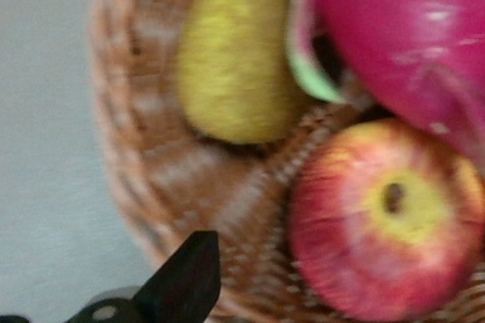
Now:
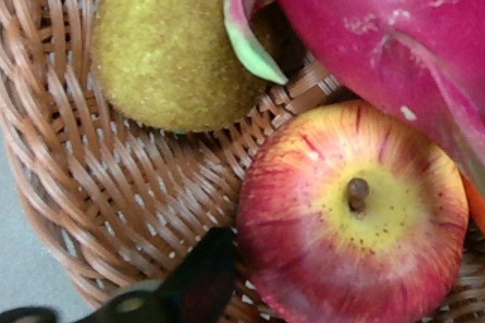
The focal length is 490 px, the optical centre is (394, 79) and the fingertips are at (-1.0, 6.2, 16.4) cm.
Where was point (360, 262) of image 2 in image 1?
[398, 253]
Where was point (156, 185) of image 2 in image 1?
[219, 188]
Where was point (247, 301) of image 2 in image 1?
[292, 289]
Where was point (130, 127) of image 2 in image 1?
[199, 138]
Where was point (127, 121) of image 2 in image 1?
[197, 133]
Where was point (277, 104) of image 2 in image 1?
[316, 120]
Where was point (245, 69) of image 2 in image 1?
[300, 91]
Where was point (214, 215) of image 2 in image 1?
[262, 216]
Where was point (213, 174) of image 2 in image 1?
[260, 180]
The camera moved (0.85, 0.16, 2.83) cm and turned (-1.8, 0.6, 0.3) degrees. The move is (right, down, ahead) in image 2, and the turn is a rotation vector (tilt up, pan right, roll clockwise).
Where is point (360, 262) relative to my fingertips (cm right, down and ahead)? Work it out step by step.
In image 1: (398, 253)
Lens distortion: small
With the camera's turn undone = (398, 253) rotated by (1.8, -0.6, -0.3) degrees = (394, 236)
Shift in x = 394 - 360 = 34 px
Pixels from centre = 394 - 394 = 0 px
Depth = (focal length × move right - pixels from centre × move ahead) / shift = (490 × 0.85 - 0 × 2.83) / 34 = (416.5 - 0) / 34 = 416.5 / 34 = 12.2 cm
Right of the camera = (x - centre x) × depth / focal length = (360 - 394) × 12.2 / 490 = -0.8 cm
Down from the camera = (y - centre y) × depth / focal length = (262 - 79) × 12.2 / 490 = 4.6 cm
Offset = (right, down, depth) - fingertips = (-0.8, 4.6, 12.2) - (-1.0, 6.2, 16.4) = (0.2, -1.6, -4.2) cm
Is that point where the fingertips would close? no
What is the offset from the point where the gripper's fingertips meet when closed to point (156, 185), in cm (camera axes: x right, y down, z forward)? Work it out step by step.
In image 1: (219, 188)
Lens distortion: small
With the camera's turn undone = (219, 188) rotated by (1.8, -0.6, -0.3) degrees = (215, 173)
Shift in x = 215 - 156 = 59 px
Pixels from centre = 215 - 394 = -179 px
Depth = (focal length × move right - pixels from centre × move ahead) / shift = (490 × 0.85 - (-179) × 2.83) / 59 = (416.5 - (-506.57)) / 59 = 923.07 / 59 = 15.6 cm
Right of the camera = (x - centre x) × depth / focal length = (156 - 394) × 15.6 / 490 = -7.6 cm
Down from the camera = (y - centre y) × depth / focal length = (185 - 79) × 15.6 / 490 = 3.4 cm
Offset = (right, down, depth) - fingertips = (-7.6, 3.4, 15.6) - (-1.0, 6.2, 16.4) = (-6.6, -2.8, -0.8) cm
Is that point where the fingertips would close? no
